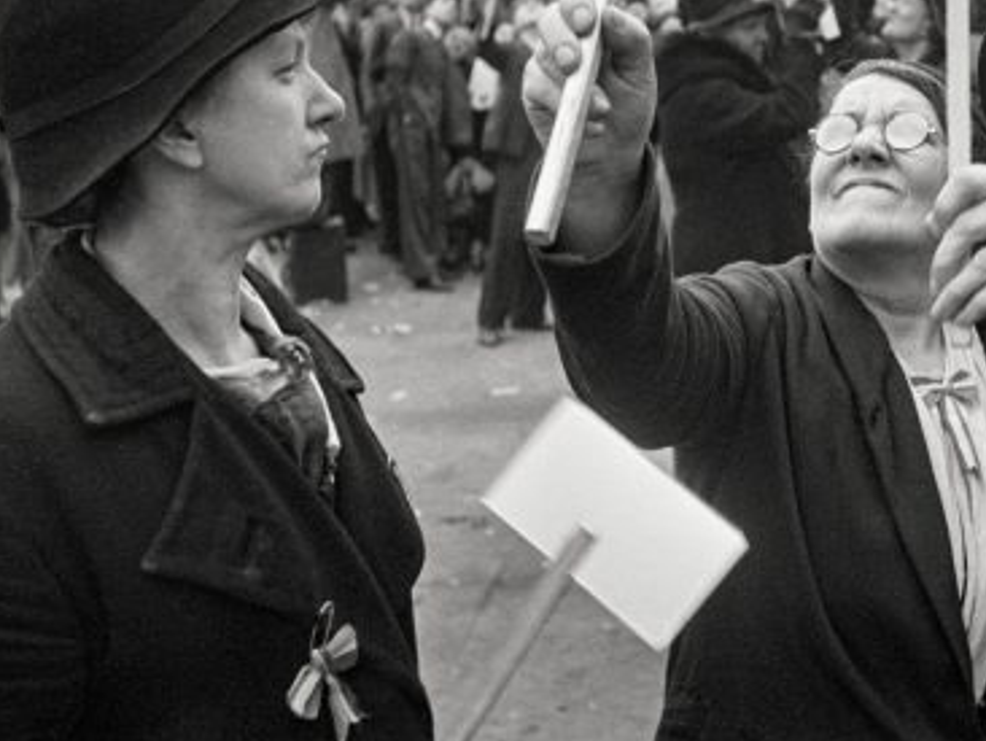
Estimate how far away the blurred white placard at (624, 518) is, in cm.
179.0
